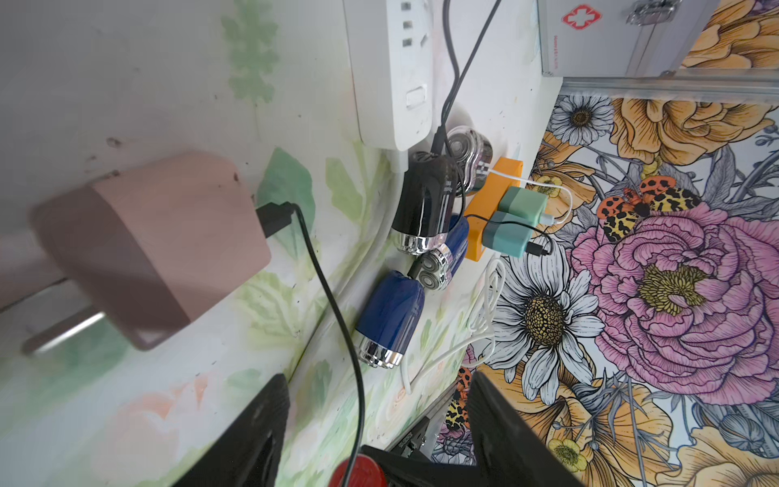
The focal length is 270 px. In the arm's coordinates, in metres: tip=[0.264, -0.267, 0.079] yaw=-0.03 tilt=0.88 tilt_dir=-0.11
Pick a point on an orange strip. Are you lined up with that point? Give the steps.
Orange strip: at (493, 202)
Going straight down, the gripper lands at: (265, 292)
Offset right in the image: about 0.290 m
Offset up in the image: about -0.048 m (measured parallel to the ground, though from here the point appears above the landing spot)
Image right, in the arm's axes = (cos(yaw), sin(yaw)) = (cos(-0.03), sin(-0.03)) = (1.000, -0.030)
Image up, in the arm's axes = (-sin(yaw), cos(yaw)) = (0.030, 1.000)
Move = offset right * image right + offset up * image up = 0.290 * (1.000, -0.030) + (-0.048) * (0.030, 1.000) = (0.289, -0.057) m
Target = tip + move = (0.264, -0.267) + (0.289, -0.057) = (0.553, -0.324) m
Length of the move = sqrt(0.289^2 + (-0.057)^2) = 0.295 m
Lined up (within 0.02 m)? 0.295 >= 0.02, so no
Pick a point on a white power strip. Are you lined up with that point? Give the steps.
White power strip: at (391, 72)
Going straight down, the gripper lands at: (265, 292)
Offset right in the image: about 0.072 m
Offset up in the image: about 0.089 m
Image right, in the arm's axes = (cos(yaw), sin(yaw)) = (cos(-0.03), sin(-0.03)) = (1.000, -0.030)
Image up, in the arm's axes = (-sin(yaw), cos(yaw)) = (0.030, 1.000)
Move = offset right * image right + offset up * image up = 0.072 * (1.000, -0.030) + 0.089 * (0.030, 1.000) = (0.075, 0.087) m
Target = tip + move = (0.264, -0.267) + (0.075, 0.087) = (0.339, -0.180) m
Length of the move = sqrt(0.075^2 + 0.087^2) = 0.115 m
Lined up (within 0.02 m)? 0.115 >= 0.02, so no
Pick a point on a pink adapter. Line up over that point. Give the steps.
Pink adapter: at (160, 248)
Going straight down, the gripper lands at: (265, 292)
Offset right in the image: about -0.034 m
Offset up in the image: about 0.051 m
Image right, in the arm's axes = (cos(yaw), sin(yaw)) = (cos(-0.03), sin(-0.03)) = (1.000, -0.030)
Image up, in the arm's axes = (-sin(yaw), cos(yaw)) = (0.030, 1.000)
Move = offset right * image right + offset up * image up = -0.034 * (1.000, -0.030) + 0.051 * (0.030, 1.000) = (-0.032, 0.052) m
Target = tip + move = (0.264, -0.267) + (-0.032, 0.052) = (0.232, -0.215) m
Length of the move = sqrt((-0.032)^2 + 0.052^2) = 0.061 m
Lined up before moving (within 0.02 m)? 0.061 >= 0.02, so no
